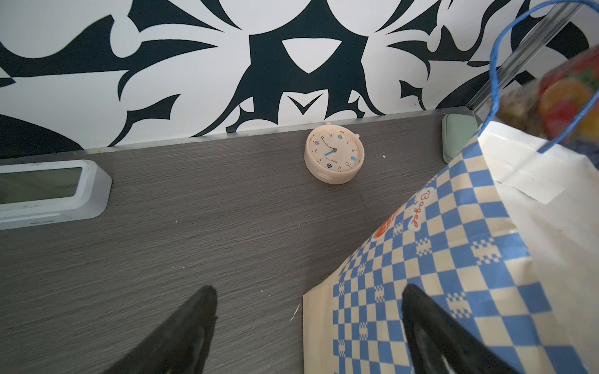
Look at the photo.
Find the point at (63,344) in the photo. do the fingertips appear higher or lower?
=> Higher
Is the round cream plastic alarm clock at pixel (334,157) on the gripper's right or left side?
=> Right
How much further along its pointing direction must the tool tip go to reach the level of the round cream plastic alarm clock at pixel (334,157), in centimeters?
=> About 34cm
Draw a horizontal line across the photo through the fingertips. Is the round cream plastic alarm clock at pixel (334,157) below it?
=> No
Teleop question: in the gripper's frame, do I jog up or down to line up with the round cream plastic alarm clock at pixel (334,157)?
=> Down
